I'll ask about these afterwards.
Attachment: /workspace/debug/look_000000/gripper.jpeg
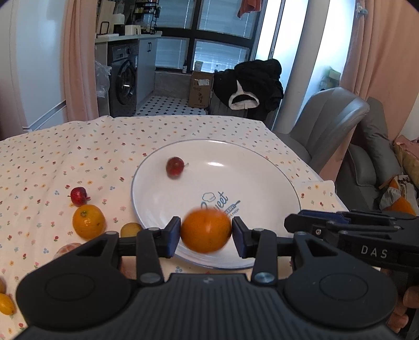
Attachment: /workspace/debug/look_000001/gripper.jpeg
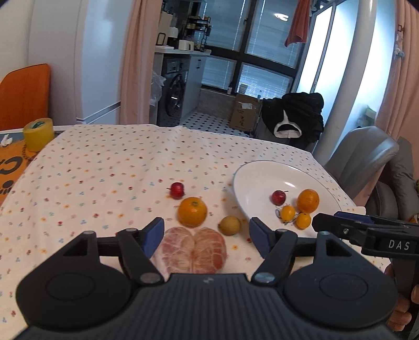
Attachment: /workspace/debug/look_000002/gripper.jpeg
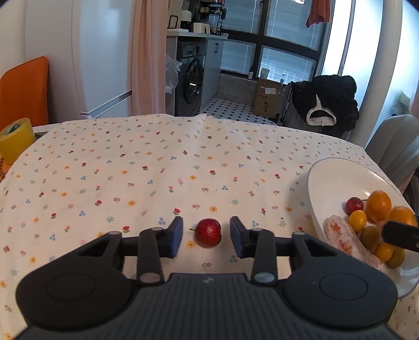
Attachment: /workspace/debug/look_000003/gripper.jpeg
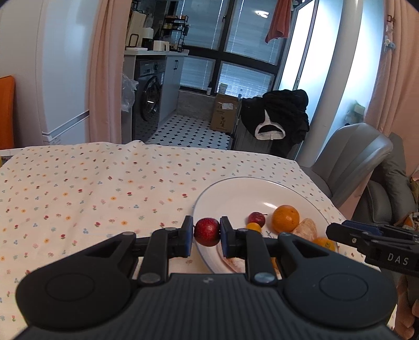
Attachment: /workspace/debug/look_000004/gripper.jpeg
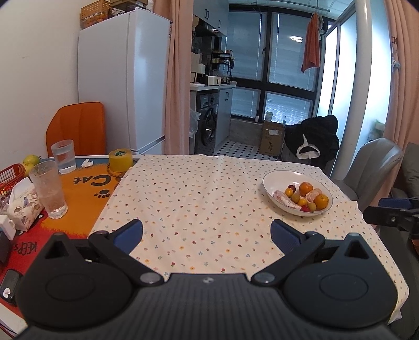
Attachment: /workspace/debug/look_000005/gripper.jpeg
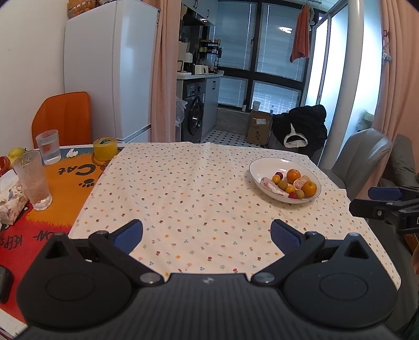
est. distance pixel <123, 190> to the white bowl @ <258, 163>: 36.3 centimetres
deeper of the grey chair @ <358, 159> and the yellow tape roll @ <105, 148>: the grey chair
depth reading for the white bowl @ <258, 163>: 54.0 centimetres
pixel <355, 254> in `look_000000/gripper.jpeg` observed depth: 9.7 centimetres
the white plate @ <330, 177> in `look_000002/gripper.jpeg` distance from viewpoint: 21.2 centimetres
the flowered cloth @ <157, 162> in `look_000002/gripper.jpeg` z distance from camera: 23.9 centimetres
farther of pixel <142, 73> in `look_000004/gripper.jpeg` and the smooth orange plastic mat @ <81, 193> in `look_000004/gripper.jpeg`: pixel <142, 73> in `look_000004/gripper.jpeg`
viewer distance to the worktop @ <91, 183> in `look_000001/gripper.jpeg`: 27.5 centimetres
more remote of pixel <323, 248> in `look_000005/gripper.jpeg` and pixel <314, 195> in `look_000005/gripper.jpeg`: pixel <314, 195> in `look_000005/gripper.jpeg`
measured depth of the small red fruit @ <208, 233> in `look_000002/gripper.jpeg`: 15.2 centimetres
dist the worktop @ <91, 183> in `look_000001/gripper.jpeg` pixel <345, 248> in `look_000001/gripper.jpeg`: 32.5 centimetres
